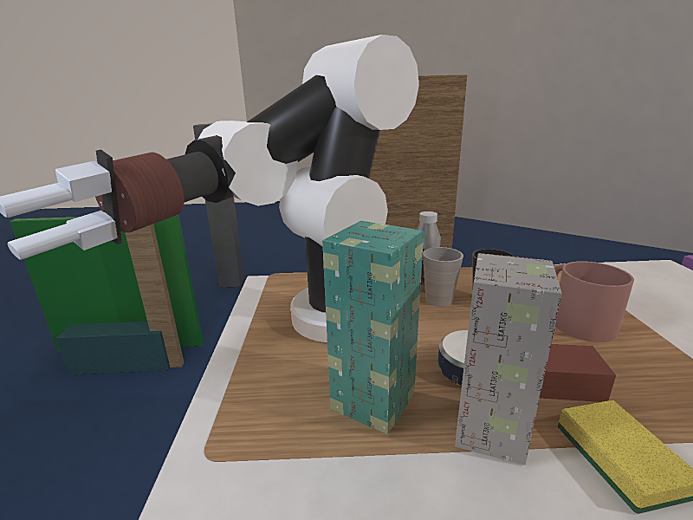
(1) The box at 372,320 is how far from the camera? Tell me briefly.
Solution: Around 36.8 cm.
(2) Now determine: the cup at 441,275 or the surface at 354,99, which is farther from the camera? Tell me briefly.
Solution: The cup at 441,275 is the more distant one.
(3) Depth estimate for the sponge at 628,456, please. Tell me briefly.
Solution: Depth: 35.1 cm.
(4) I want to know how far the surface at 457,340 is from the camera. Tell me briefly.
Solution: It's roughly 50.7 cm from the lens.
